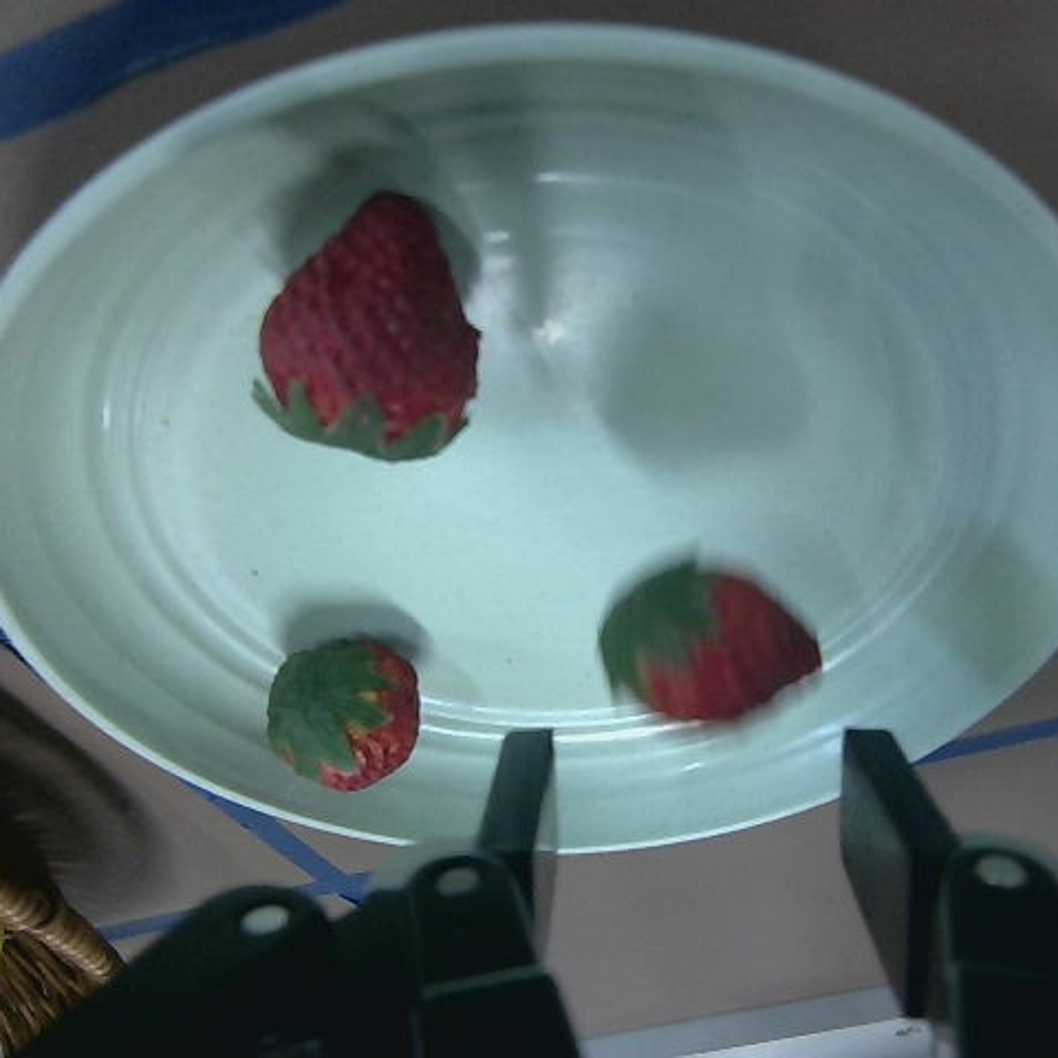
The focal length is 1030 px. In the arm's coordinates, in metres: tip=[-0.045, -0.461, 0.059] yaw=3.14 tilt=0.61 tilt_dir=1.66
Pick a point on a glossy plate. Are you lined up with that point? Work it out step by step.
Glossy plate: at (964, 287)
Going straight down, the gripper lands at: (671, 517)
Error right in the picture ≈ 0.043 m
Error up in the picture ≈ 0.054 m
Picture right, in the arm's axes = (cos(yaw), sin(yaw)) = (cos(3.14), sin(3.14)) = (-1.000, 0.002)
Picture up, in the arm's axes = (-sin(yaw), cos(yaw)) = (-0.002, -1.000)
Move = error right · picture right + error up · picture up = 0.043 · (-1.000, 0.002) + 0.054 · (-0.002, -1.000) = (-0.043, -0.054) m
Goal = tip + move = (-0.045, -0.461) + (-0.043, -0.054) = (-0.088, -0.515) m
Distance to move = √((-0.043)² + (-0.054)²) = 0.069 m
Lined up (within 0.02 m)? 0.069 ≥ 0.02, so no
